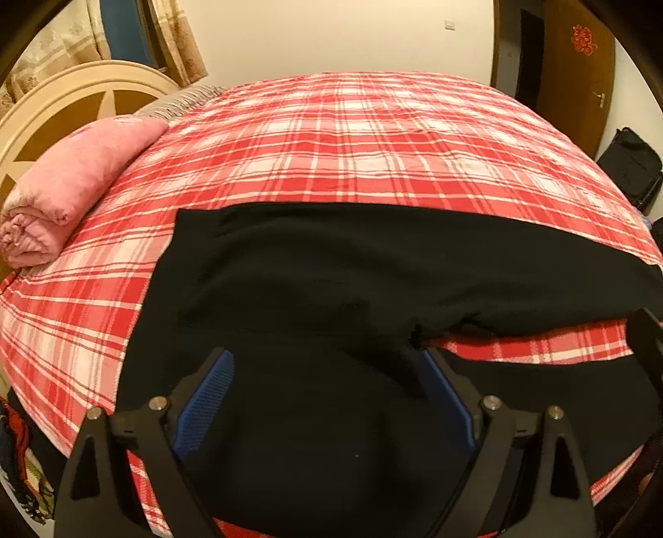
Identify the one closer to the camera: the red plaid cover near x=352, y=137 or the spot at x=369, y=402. The spot at x=369, y=402, I think.
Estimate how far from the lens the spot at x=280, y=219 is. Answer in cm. It's roughly 25.2 centimetres from the lens.
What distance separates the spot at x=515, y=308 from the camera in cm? Around 16.4 centimetres.
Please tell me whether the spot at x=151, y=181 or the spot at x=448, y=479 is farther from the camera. Looks like the spot at x=151, y=181.
